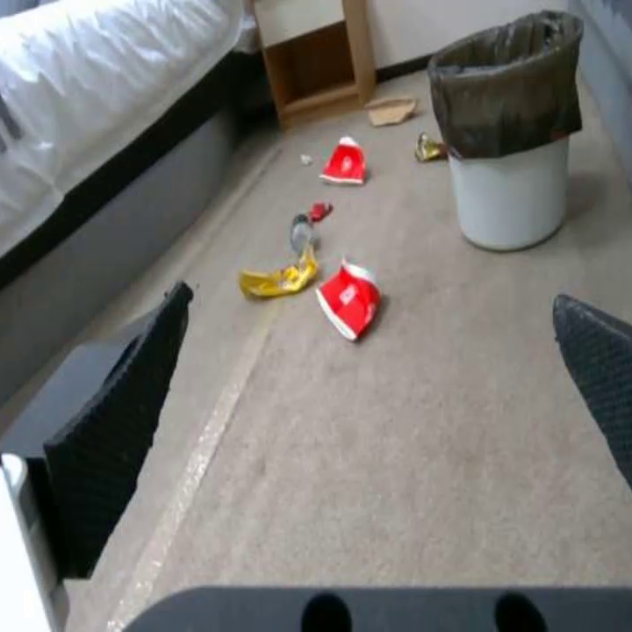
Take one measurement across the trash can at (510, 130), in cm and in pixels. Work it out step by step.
Real size ≈ 22.6 cm
Opposite edges: (441, 130), (578, 130)
Size in pixels = 578 − 441 = 137 px
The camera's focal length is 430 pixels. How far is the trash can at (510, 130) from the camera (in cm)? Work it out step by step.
Distance = focal length × real size ÷ size in pixels = 430 × 22.6 ÷ 137 = 70.9 cm
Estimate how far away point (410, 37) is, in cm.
188.3
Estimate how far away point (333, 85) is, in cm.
190.2
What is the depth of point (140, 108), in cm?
117.4
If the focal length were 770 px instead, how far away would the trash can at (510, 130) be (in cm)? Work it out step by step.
Distance = focal length × real size ÷ size in pixels = 770 × 22.6 ÷ 137 = 127.0 cm
